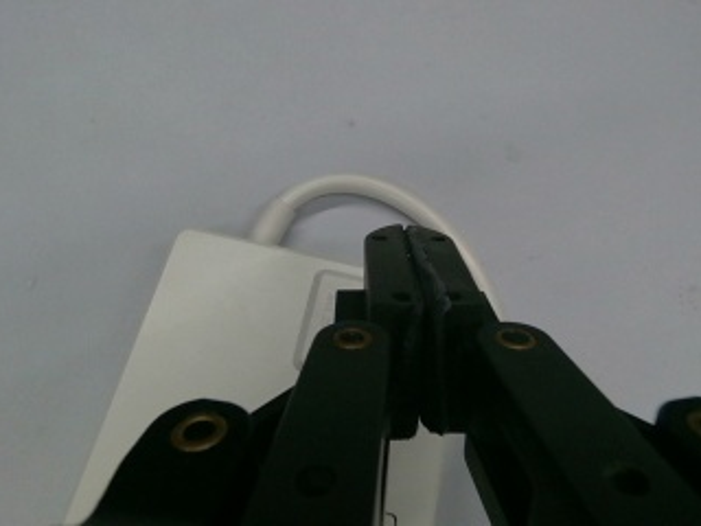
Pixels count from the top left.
Where along the depth axis is the flat adapter block at column 237, row 362, counting from the camera, in centimeters?
Answer:
12.6
What's the depth to the point at column 154, row 23, in centimeters?
Answer:
20.0
Is it the point at column 472, row 502 or the point at column 325, row 178 that's farther from the camera?
Answer:
point at column 325, row 178
